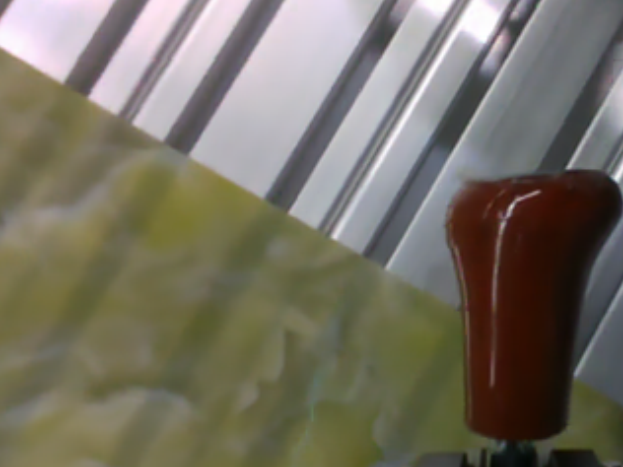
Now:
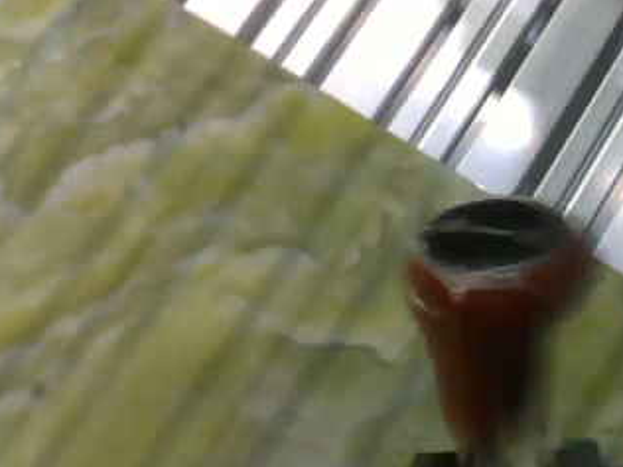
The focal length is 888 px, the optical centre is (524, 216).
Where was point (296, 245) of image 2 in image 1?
[167, 385]
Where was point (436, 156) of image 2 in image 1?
[360, 247]
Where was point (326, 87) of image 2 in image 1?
[197, 155]
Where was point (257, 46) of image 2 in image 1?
[97, 96]
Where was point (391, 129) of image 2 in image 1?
[294, 210]
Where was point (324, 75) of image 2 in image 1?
[195, 137]
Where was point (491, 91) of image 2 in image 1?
[437, 145]
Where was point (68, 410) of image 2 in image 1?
out of view
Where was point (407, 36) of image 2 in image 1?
[314, 74]
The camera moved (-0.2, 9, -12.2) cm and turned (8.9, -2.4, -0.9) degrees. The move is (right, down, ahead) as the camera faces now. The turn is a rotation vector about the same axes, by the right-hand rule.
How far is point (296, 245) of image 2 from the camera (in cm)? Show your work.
In image 1: (167, 385)
Lens distortion: small
Without the rotation = (167, 385) rotated by (-8.9, 2.4, 0.9) degrees = (192, 524)
Parallax in y = 524 - 245 = 279 px
Pixels from centre = 524 - 216 = 308 px
Depth = (focal length * move down - pixels from centre * move ahead) / parallax = (888 * 9 - 308 * (-12.2)) / 279 = (7992 - (-3757.6)) / 279 = 11749.6 / 279 = 42.1 cm
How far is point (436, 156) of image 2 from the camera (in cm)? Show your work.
In image 1: (360, 247)
Lens distortion: small
Without the rotation = (360, 247) rotated by (-8.9, 2.4, 0.9) degrees = (394, 384)
Parallax in y = 384 - 156 = 228 px
Pixels from centre = 384 - 216 = 168 px
Depth = (focal length * move down - pixels from centre * move ahead) / parallax = (888 * 9 - 168 * (-12.2)) / 228 = (7992 - (-2049.6)) / 228 = 10041.6 / 228 = 44.0 cm
